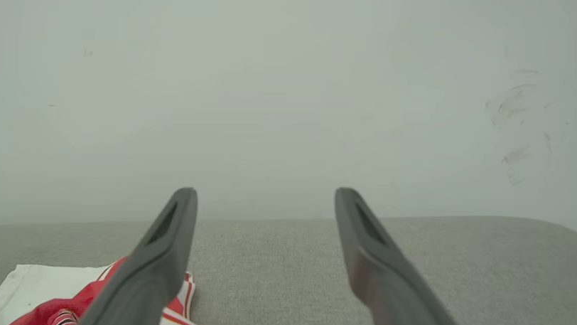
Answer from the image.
Does the point at x=242, y=305 fall at a range of less than 20 cm from the camera?
no

Does the point at x=9, y=216 fall at a range of less than 50 cm from the camera?
no

Does the point at x=531, y=318 fall at a range of less than 70 cm from the camera?
yes

Does the point at x=291, y=91 fall at a range of less than 100 cm from the camera?
yes

Does the point at x=374, y=22 fall at a range of less than 41 cm from the camera?
no

Does the point at x=531, y=174 fall at a range of less than 30 cm from the camera?
no

